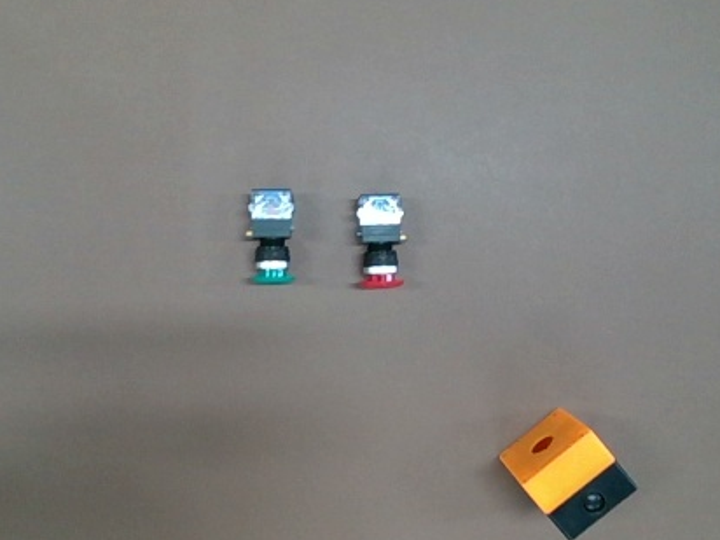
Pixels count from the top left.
**Depth reading at the surface at (222, 364) (cm)? Digits only.**
59.0

**Estimate depth: the surface at (154, 53). I need it in cm. Digits only.**
57.0

**depth of the surface at (339, 166)
I need it in cm. Digits only.**
58.6

